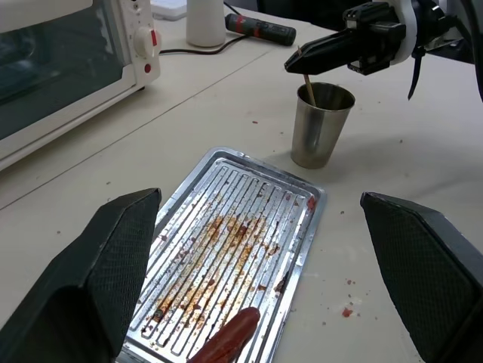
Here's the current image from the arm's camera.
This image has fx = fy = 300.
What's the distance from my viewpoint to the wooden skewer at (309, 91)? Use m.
0.32 metres
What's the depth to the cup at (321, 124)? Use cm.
30 centimetres
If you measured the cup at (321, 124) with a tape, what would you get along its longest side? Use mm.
93 millimetres
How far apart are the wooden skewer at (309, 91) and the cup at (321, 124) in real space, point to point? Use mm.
42 millimetres
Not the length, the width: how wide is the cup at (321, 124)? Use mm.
52 millimetres
